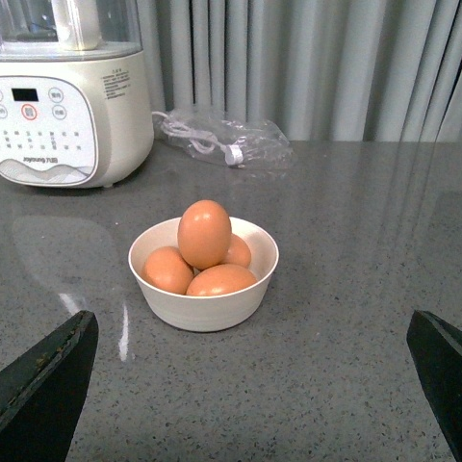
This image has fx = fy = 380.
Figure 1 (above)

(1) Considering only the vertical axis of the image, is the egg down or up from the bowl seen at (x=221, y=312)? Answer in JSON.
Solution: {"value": "up"}
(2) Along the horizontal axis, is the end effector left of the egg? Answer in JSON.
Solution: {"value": false}
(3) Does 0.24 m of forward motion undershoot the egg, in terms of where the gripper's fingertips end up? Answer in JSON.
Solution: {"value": false}
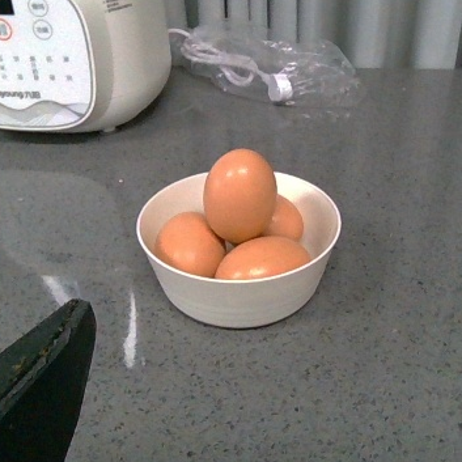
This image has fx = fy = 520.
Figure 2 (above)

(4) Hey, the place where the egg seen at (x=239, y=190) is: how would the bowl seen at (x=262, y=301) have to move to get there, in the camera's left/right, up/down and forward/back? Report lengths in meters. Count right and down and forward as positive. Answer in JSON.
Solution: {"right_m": -0.012, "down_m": -0.059, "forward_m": 0.009}
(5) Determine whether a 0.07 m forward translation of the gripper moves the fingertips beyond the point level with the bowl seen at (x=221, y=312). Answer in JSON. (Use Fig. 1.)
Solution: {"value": false}
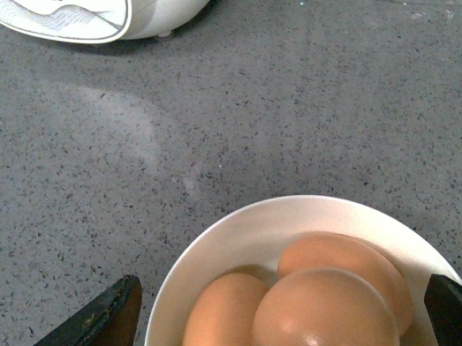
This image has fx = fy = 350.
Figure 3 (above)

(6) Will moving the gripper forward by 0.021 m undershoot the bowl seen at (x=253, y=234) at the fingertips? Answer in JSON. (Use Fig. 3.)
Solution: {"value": true}
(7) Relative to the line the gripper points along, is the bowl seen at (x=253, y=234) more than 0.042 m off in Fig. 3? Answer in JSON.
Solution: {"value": false}
